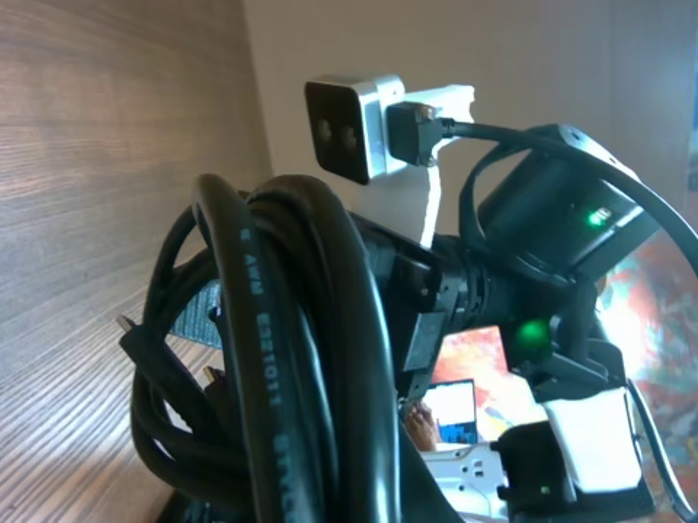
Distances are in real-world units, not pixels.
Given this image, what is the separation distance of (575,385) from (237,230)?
25.8cm

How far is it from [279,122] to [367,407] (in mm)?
915

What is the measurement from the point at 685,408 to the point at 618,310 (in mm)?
726

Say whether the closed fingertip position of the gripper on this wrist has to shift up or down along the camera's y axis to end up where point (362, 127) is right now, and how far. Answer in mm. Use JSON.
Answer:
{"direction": "up", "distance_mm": 86}

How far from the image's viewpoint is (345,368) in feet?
0.23

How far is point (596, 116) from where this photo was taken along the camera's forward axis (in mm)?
850

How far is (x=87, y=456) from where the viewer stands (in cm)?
40.1

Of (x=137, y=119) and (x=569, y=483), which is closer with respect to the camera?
(x=569, y=483)

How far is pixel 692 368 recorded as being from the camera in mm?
2519

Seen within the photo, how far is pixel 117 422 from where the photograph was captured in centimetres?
44.0

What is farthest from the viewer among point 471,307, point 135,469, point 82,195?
point 135,469

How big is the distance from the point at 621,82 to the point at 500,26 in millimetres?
237

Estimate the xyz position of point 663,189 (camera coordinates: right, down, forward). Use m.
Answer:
(0.592, -0.135, 0.872)

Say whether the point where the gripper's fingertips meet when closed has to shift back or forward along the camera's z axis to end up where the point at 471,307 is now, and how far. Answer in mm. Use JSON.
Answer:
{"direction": "forward", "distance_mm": 144}

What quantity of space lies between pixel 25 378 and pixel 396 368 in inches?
11.82

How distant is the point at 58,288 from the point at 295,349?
39.1 centimetres

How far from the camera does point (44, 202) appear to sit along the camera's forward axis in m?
0.38

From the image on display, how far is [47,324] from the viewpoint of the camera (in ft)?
1.21

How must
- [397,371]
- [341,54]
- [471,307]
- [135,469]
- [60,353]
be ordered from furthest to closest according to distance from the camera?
[341,54]
[135,469]
[60,353]
[471,307]
[397,371]

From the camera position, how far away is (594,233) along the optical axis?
0.725 feet

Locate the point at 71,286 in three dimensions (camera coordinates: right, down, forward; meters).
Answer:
(-0.235, 0.022, 0.400)

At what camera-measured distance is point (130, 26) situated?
51.1 cm

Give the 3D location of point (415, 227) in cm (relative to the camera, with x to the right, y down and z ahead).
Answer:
(3.0, -1.5, 21.1)

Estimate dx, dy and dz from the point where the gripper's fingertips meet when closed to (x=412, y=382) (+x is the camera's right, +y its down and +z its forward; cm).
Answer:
(2.7, 1.7, 10.3)

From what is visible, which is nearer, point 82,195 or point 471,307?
point 471,307

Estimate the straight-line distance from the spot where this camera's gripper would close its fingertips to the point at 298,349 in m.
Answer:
0.03

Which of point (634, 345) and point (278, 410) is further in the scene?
point (634, 345)
